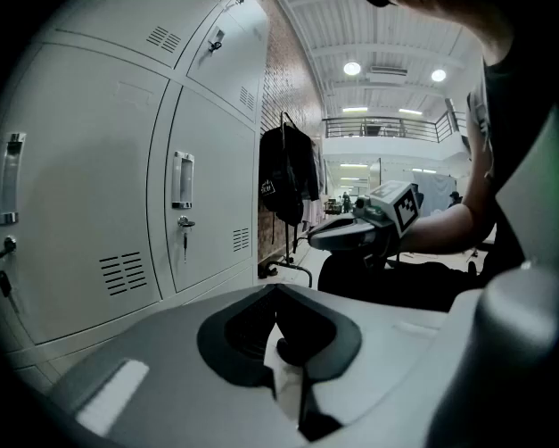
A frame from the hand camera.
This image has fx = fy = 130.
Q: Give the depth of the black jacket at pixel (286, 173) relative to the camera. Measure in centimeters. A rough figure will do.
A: About 87 centimeters
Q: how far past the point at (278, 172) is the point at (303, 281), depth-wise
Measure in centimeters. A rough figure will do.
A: About 49 centimeters
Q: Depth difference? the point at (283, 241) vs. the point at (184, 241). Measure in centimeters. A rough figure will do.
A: About 161 centimeters
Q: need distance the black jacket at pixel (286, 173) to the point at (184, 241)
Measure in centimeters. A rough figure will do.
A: About 77 centimeters
